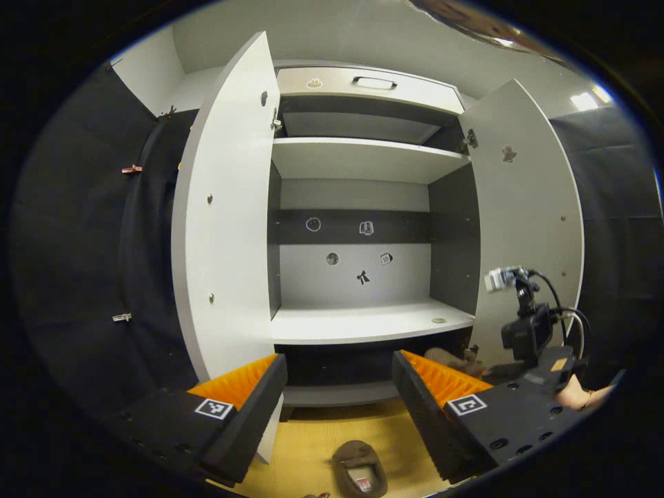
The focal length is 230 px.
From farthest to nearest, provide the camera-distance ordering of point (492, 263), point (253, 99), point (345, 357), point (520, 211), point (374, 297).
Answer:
point (374, 297) > point (345, 357) > point (492, 263) > point (520, 211) > point (253, 99)

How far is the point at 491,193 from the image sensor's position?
1.231ft

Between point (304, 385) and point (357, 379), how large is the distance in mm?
136

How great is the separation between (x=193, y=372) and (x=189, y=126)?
4.477 feet

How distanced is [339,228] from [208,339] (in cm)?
57.0

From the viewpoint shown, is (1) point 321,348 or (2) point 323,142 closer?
(2) point 323,142

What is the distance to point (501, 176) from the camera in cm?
33.2

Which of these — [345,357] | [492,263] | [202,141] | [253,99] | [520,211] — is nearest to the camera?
[202,141]

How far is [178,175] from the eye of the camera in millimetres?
139

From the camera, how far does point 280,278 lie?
0.677 m

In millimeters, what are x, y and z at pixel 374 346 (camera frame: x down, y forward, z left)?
(362, 648, -138)

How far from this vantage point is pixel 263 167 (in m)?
0.366

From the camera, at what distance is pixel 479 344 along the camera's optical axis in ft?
1.231

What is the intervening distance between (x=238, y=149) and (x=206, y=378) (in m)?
0.288

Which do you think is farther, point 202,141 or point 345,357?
point 345,357

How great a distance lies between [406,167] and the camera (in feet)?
1.780

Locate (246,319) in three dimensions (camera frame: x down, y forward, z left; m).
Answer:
(0.111, 0.275, 0.118)

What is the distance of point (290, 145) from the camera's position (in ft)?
1.385

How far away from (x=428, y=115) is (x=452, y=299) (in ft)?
1.965

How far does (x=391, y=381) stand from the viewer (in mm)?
452

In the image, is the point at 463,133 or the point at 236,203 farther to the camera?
the point at 463,133

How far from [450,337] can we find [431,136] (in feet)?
2.373

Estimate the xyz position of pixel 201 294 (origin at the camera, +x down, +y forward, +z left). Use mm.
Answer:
(45, 164, 113)
